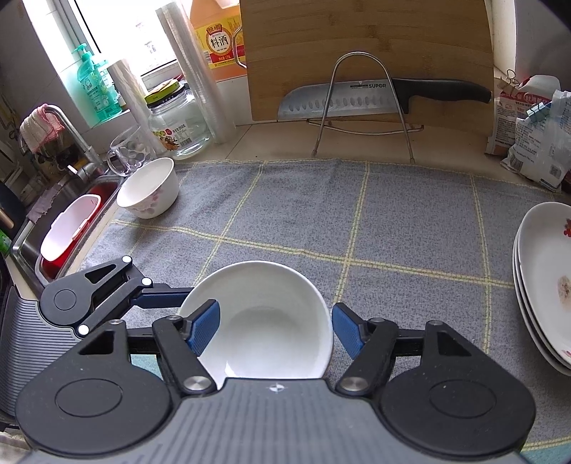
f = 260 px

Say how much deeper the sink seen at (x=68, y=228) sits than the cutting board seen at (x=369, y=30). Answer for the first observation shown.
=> 31.9 cm.
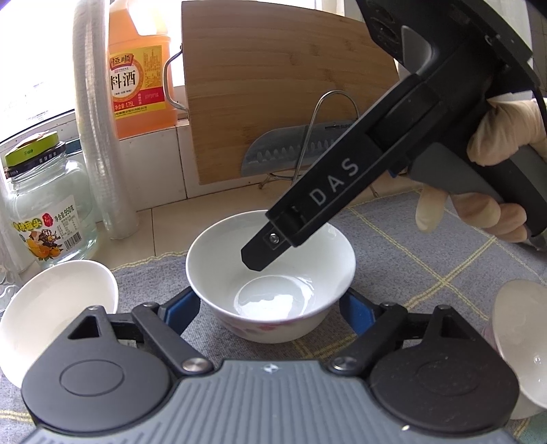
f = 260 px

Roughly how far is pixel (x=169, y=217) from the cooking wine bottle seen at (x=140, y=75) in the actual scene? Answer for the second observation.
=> 19.7 cm.
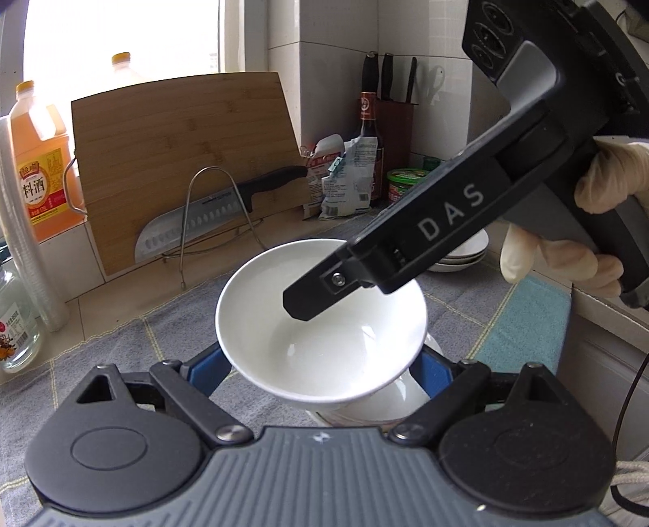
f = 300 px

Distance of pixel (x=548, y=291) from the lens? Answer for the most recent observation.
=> 37.9 cm.
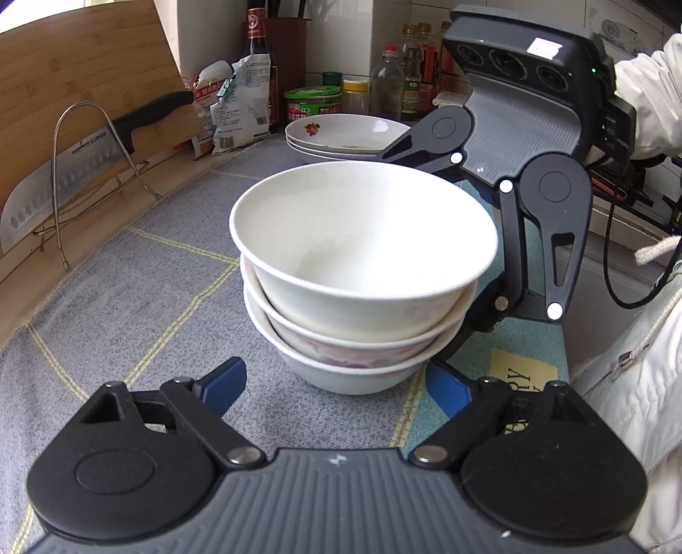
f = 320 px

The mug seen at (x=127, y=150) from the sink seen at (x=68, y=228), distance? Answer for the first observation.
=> 32.6 cm.
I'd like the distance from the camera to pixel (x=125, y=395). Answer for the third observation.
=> 6.8 cm.
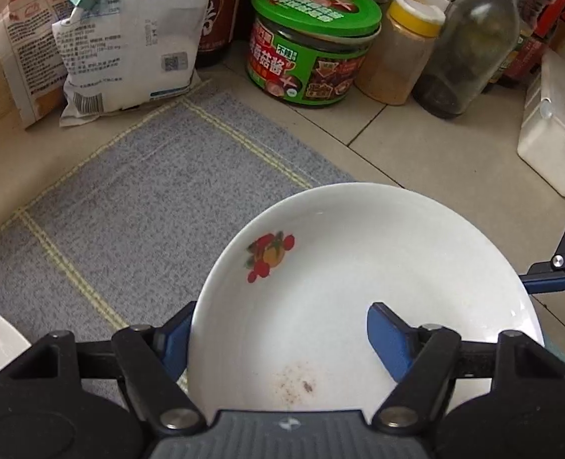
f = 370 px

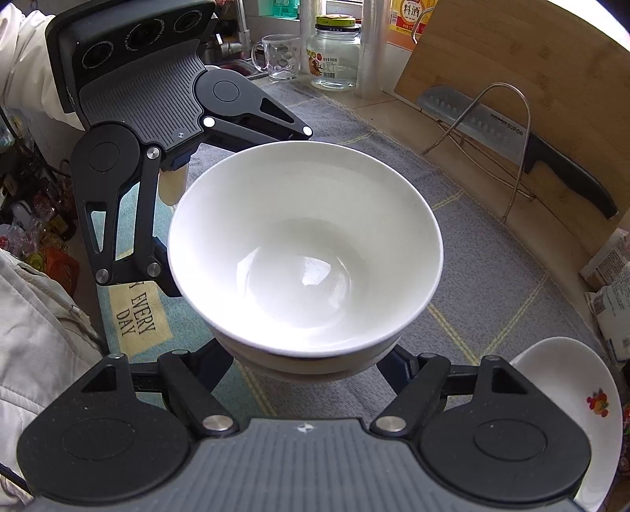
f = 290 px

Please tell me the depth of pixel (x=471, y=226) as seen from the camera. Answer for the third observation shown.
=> 6.7 cm.
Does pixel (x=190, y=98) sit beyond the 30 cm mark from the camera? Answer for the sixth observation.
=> No.
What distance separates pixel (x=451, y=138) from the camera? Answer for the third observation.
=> 58.7 cm.
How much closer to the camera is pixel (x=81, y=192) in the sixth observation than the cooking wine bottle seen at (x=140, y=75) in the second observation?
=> 14.5 cm.
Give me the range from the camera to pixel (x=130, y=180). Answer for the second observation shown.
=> 31.0 cm.
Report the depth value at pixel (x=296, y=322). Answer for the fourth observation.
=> 11.1 cm.
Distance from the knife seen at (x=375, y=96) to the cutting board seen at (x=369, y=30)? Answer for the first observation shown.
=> 9.7 cm.
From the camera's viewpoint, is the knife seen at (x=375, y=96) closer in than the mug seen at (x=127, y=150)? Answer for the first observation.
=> Yes.
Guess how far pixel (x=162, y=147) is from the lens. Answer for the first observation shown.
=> 53.9 cm.
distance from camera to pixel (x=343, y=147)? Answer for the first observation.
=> 37.1 cm.
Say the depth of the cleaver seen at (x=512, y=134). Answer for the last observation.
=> 24.6 cm.
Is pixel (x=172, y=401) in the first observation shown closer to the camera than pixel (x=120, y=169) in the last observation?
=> Yes.
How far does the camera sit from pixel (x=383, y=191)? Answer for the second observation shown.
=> 37.1 cm.
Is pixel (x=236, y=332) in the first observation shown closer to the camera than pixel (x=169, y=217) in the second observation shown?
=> Yes.
